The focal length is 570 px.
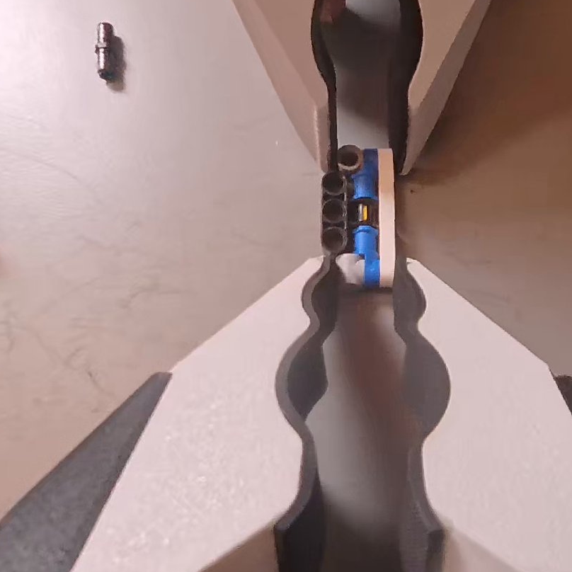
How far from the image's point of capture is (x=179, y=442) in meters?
0.084

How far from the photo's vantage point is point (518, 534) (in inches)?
2.53

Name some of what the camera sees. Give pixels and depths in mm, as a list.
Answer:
- loose black pin [107, 52]: 177 mm

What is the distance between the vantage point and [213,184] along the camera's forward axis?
16.8 cm

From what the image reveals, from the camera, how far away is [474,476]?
73 mm

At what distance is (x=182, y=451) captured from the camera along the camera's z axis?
82 mm

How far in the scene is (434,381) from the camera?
0.095m

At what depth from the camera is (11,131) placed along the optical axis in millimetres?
179

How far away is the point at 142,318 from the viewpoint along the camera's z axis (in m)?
0.158
